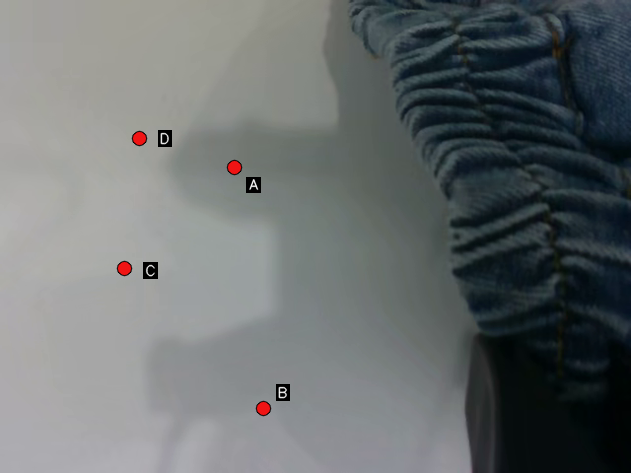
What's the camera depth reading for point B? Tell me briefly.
Point B is at a depth of 21.3 cm.
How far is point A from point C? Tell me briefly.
Point A and point C are 5.2 cm apart.
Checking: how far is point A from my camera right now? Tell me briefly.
Point A lies at roughly 21.1 cm from the camera.
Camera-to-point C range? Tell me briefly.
Point C lies at roughly 21.0 cm from the camera.
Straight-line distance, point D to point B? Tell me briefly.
distance from point D to point B is roughly 10.4 cm
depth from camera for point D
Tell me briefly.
The depth of point D is 21.0 cm.
